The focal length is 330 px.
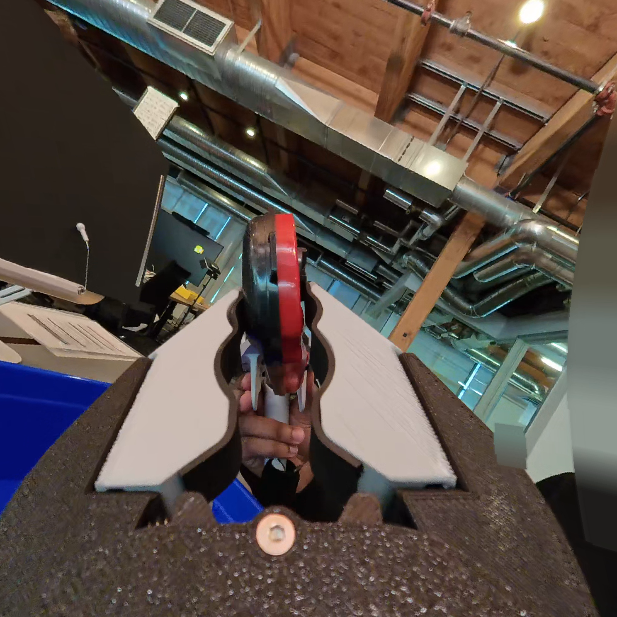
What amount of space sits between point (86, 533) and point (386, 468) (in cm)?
5.4

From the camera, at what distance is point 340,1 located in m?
2.780

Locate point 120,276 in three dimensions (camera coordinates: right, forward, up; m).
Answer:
(-0.313, 0.523, 0.052)

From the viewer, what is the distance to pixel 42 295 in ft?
8.834

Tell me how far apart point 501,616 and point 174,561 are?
4.5 cm

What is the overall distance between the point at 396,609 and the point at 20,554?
0.187ft

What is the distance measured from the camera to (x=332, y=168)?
14.573ft

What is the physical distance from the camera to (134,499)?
0.056 meters

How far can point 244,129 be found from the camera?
4.685m

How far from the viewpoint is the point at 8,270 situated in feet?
1.117

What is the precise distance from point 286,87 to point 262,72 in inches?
9.35

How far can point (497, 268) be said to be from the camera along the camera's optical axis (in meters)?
3.182

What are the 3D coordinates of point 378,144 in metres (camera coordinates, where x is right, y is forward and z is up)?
(0.543, 2.851, 1.333)

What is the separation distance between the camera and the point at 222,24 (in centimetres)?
275.7

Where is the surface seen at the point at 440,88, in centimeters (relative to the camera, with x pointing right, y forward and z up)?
(109.2, 303.8, 186.0)

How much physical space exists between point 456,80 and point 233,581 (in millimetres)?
3537

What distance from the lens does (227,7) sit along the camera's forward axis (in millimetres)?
3350
